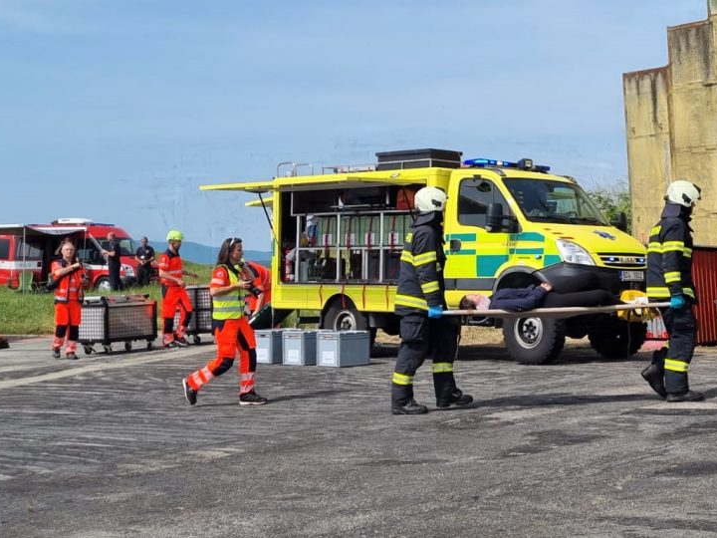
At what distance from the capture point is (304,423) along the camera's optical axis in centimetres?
1065

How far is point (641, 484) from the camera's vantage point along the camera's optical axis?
7.19 m

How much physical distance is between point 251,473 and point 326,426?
2271mm

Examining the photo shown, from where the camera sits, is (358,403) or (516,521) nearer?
(516,521)

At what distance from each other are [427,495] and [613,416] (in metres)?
3.55

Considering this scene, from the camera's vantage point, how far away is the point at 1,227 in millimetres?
36466

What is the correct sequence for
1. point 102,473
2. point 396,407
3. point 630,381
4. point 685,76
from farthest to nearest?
point 685,76 → point 630,381 → point 396,407 → point 102,473

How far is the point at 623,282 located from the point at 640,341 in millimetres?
1496

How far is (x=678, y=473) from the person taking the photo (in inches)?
295

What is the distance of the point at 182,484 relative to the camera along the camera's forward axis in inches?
308

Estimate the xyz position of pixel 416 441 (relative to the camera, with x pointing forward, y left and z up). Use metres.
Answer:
(9.33, -0.45, -1.34)

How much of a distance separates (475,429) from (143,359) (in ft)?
30.1

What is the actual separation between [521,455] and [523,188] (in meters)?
8.16

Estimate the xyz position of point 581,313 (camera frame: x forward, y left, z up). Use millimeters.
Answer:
(11838, -2207, -440)

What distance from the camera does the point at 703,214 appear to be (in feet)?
65.5

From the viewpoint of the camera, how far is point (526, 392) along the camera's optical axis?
12.5 meters

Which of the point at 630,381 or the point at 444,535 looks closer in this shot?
the point at 444,535

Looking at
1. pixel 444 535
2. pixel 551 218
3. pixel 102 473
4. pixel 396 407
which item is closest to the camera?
pixel 444 535

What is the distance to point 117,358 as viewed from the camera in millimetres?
18466

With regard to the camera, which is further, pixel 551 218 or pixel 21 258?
pixel 21 258

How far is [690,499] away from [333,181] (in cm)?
1131

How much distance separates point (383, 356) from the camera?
1834 centimetres

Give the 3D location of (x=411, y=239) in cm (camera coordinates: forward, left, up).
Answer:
(1118, -50, 27)
